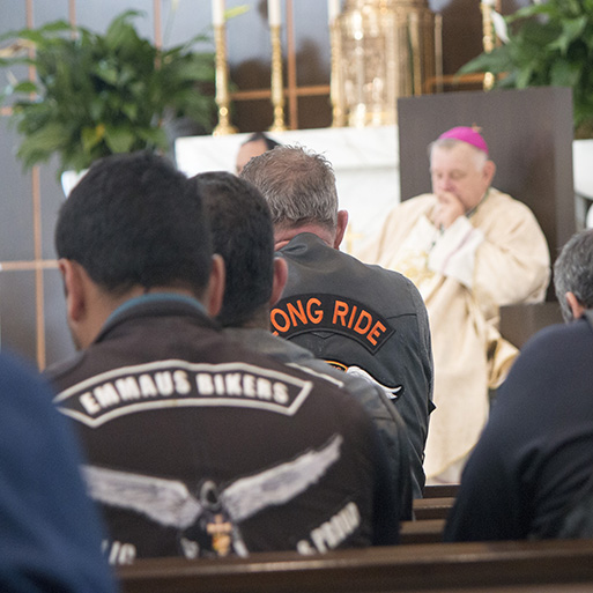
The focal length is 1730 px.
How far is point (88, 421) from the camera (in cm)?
244.4
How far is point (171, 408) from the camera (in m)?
2.46
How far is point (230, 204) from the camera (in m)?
2.75
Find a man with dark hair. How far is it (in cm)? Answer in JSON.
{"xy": [197, 393], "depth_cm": 246.8}
